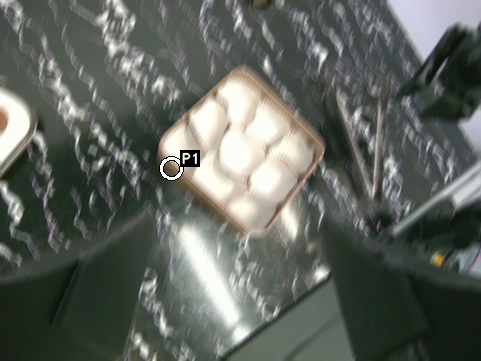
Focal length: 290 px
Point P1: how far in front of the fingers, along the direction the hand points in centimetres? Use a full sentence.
Counting only the direction the gripper points, point P1 is ahead of the jaw tips by 18.1 cm.
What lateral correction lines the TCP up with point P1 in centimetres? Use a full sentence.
Lining my fingers up with point P1 takes a sideways move of 9.1 cm left.
